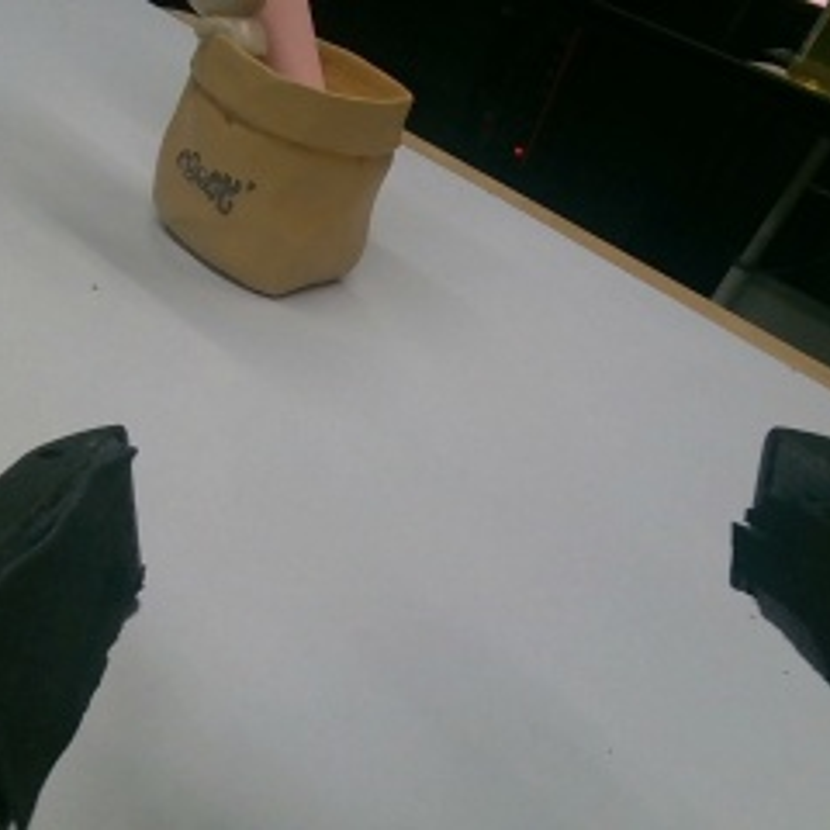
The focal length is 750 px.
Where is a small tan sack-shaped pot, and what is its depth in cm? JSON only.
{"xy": [278, 146], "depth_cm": 24.8}
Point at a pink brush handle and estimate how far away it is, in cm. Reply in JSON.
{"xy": [288, 53], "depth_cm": 26.3}
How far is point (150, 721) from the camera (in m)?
0.140
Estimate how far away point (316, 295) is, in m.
0.293
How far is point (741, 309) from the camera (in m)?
1.604
